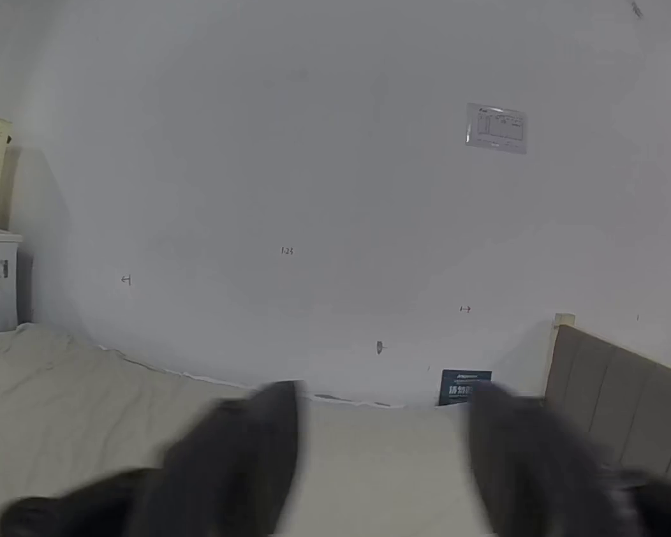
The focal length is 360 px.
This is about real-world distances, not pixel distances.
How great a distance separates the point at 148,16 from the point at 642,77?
221.6 cm

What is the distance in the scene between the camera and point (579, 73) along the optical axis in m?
1.051

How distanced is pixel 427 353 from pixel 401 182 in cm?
58.2

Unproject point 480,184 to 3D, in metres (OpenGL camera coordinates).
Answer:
(0.487, 0.280, -1.129)

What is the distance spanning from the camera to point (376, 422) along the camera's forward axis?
99.7 centimetres

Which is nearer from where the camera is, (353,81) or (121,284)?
(353,81)

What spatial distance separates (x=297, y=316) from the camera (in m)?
1.219

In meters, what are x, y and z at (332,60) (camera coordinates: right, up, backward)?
(-0.030, 0.737, -1.157)

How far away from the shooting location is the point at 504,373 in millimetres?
1154

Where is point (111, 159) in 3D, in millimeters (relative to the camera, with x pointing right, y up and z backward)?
(-935, 412, -1275)

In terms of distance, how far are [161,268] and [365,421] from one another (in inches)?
34.86

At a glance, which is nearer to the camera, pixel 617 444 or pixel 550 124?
pixel 617 444

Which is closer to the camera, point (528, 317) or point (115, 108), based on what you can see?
point (528, 317)

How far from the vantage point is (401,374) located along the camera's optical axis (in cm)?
119.3

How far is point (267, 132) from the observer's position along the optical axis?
119.8cm

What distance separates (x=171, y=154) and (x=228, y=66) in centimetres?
39.4

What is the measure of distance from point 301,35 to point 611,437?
1591 mm

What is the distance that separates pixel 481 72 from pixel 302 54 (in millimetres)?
661

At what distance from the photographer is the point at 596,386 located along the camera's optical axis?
0.745 metres

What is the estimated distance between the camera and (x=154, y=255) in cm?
126.9

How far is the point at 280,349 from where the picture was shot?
123.0 centimetres
